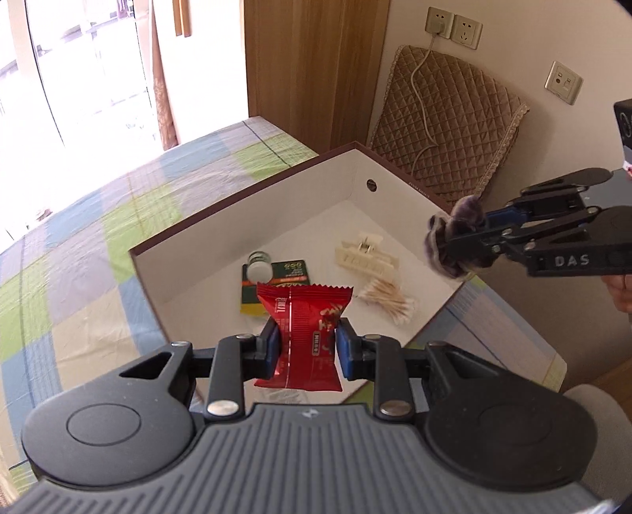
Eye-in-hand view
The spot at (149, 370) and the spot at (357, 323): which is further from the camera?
spot at (357, 323)

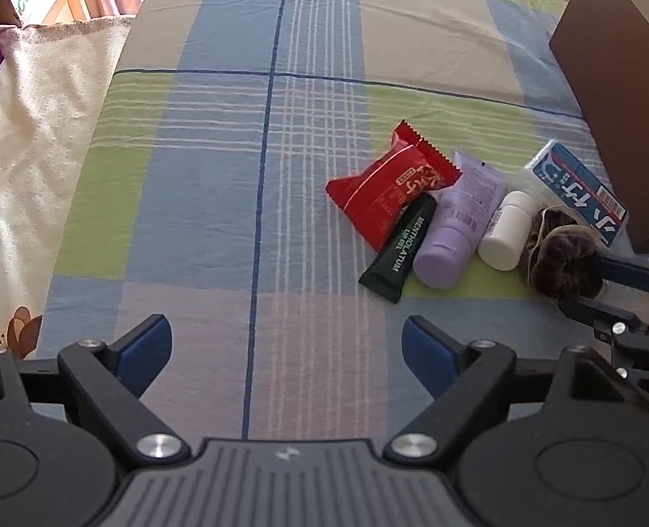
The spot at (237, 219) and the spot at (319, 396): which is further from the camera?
spot at (237, 219)

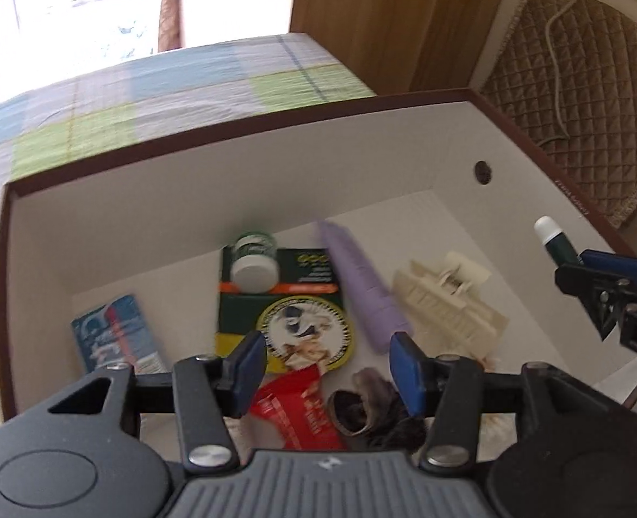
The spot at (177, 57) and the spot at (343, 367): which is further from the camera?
spot at (177, 57)

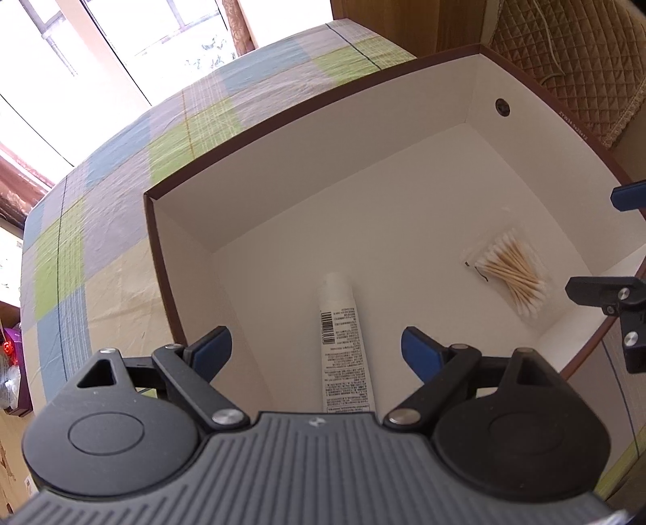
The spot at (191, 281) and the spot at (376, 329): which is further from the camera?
spot at (376, 329)

